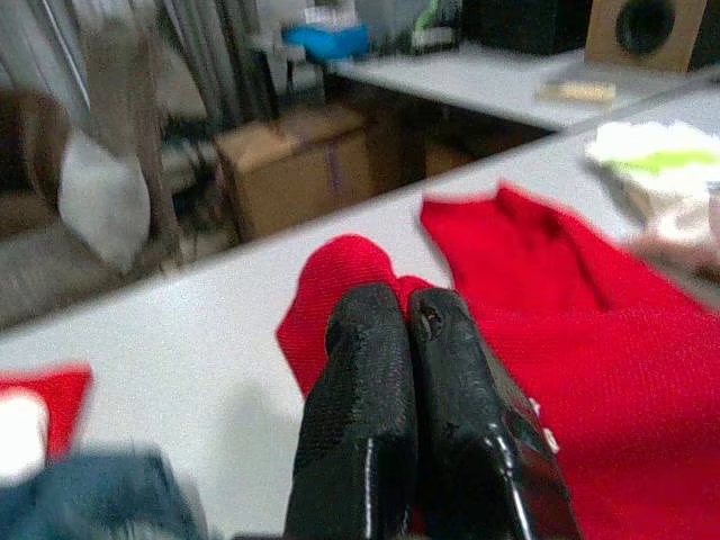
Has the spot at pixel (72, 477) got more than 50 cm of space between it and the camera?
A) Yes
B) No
B) No
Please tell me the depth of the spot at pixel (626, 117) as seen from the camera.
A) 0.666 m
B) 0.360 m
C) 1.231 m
A) 0.666 m
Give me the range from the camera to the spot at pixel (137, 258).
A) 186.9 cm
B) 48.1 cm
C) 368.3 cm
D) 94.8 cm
D) 94.8 cm
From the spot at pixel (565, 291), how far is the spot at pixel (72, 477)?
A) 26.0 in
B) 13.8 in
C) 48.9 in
B) 13.8 in
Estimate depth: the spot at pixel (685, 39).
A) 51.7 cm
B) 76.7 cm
B) 76.7 cm
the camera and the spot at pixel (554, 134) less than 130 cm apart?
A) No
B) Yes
B) Yes
